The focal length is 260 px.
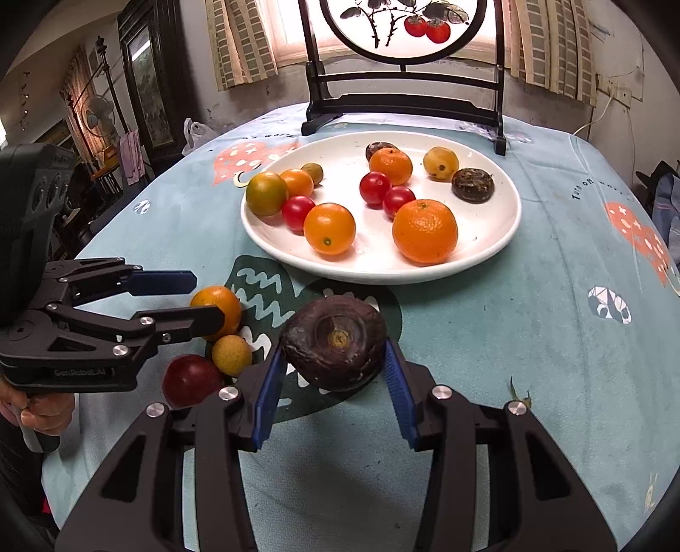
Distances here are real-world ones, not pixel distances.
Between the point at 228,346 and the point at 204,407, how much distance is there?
0.261 ft

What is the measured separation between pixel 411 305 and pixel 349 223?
0.069 meters

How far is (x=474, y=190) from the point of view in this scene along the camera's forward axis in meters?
0.210

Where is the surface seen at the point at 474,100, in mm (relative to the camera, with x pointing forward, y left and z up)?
(732, -529, 682)

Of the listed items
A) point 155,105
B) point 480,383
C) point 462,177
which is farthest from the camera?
point 155,105

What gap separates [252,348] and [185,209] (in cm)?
24.7

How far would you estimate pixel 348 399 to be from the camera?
0.434 feet

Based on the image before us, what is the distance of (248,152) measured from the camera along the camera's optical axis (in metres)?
0.384

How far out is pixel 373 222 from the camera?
0.219m

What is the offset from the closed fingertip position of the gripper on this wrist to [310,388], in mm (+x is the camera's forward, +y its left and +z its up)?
(11, 16, -27)

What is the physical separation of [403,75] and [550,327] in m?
0.439

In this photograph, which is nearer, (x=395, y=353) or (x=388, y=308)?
(x=395, y=353)

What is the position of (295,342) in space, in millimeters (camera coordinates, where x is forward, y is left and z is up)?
(108, 18, -28)

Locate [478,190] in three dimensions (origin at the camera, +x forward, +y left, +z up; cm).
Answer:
(20.8, -13.2, 8.1)

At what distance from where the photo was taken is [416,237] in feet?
0.526

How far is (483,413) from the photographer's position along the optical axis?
6.9 centimetres

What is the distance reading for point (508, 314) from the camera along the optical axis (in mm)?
145

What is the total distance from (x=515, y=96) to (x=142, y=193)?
1195mm

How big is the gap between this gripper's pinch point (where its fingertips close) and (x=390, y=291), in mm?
64

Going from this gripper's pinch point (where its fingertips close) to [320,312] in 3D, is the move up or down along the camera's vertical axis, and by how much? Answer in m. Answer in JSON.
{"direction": "up", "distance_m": 0.021}

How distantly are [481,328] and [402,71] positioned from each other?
43.7cm

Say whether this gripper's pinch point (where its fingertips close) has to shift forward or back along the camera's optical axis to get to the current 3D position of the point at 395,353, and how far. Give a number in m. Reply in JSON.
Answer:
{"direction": "back", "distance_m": 0.027}

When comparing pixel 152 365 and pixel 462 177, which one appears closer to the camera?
pixel 152 365

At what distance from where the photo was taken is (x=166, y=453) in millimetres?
49

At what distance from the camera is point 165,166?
139.6cm

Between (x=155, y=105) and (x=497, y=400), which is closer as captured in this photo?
(x=497, y=400)

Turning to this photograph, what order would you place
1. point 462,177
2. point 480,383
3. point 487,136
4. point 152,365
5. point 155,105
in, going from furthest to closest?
1. point 155,105
2. point 487,136
3. point 462,177
4. point 152,365
5. point 480,383
